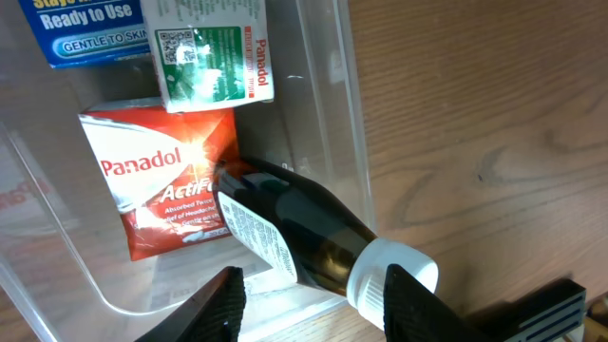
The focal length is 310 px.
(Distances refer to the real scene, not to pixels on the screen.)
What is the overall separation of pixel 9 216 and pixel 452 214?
0.330 meters

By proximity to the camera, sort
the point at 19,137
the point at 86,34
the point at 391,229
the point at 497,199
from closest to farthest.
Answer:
1. the point at 86,34
2. the point at 19,137
3. the point at 391,229
4. the point at 497,199

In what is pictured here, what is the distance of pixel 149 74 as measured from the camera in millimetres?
181

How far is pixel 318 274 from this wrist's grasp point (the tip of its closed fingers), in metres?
0.028

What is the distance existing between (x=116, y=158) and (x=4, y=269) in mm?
116

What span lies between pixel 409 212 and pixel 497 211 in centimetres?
10.6

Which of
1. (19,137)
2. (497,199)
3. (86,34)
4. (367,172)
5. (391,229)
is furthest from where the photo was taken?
(497,199)

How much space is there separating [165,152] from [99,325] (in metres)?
0.150

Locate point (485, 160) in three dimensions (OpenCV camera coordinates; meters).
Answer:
(0.164, -0.011, 0.281)

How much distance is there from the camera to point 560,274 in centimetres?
37.2

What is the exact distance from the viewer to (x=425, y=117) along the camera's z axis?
24.7 centimetres

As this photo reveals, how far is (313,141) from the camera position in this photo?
22.4cm

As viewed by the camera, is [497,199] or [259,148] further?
[497,199]

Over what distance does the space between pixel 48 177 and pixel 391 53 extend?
23.6 centimetres

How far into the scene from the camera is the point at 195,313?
0.064 meters

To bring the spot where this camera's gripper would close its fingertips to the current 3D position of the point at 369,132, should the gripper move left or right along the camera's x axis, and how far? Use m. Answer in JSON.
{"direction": "right", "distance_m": 0.048}

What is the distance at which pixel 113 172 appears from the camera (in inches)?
6.08

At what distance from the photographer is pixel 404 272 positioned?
0.279 ft

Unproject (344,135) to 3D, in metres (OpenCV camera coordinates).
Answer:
(0.028, -0.027, 0.230)

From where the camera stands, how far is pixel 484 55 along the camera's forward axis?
24.8 cm

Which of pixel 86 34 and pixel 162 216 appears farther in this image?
pixel 162 216

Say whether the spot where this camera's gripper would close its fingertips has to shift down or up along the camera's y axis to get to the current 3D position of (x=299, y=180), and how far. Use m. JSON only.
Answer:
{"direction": "up", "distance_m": 0.029}

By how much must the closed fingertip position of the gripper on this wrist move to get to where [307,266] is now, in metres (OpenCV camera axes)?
(0.001, 0.005, 0.030)

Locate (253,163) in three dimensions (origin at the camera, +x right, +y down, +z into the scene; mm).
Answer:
(-29, -4, 166)

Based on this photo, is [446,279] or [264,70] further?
[446,279]

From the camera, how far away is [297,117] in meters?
0.215

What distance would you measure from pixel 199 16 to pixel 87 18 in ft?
0.200
